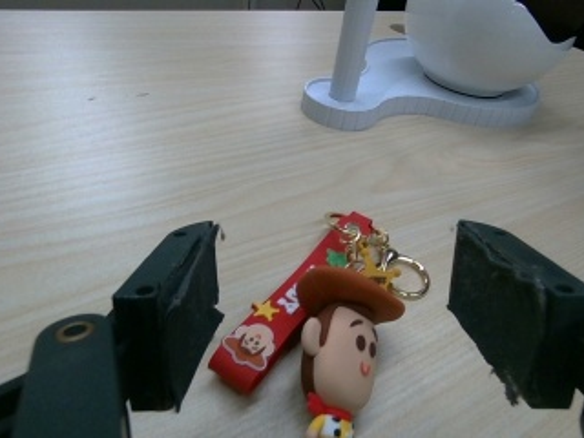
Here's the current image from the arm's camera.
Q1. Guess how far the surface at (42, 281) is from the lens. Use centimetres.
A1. 15.5 cm from the camera.

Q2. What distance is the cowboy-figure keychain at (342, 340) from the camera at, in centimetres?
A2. The cowboy-figure keychain at (342, 340) sits about 12.2 cm away.

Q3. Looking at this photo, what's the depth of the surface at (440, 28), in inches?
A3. Around 11.2 in.

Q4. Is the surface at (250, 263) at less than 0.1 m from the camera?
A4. no

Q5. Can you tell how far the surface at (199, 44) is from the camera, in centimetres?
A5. That's 36.8 cm.

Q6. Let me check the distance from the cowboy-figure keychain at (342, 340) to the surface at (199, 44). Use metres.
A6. Just about 0.332 m.

